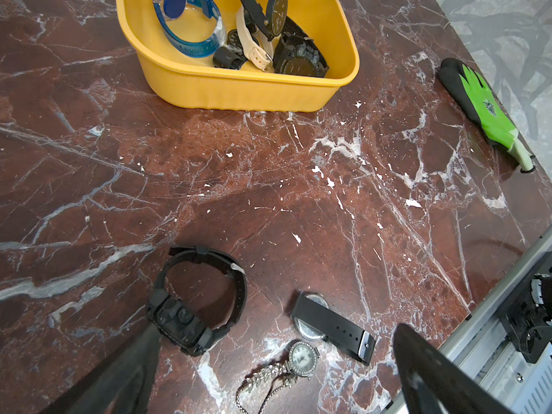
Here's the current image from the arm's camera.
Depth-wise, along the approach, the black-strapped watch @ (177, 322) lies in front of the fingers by 42 mm.
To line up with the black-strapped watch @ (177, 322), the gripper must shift left.
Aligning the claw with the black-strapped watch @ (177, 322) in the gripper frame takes 67 mm to the left and 47 mm down.
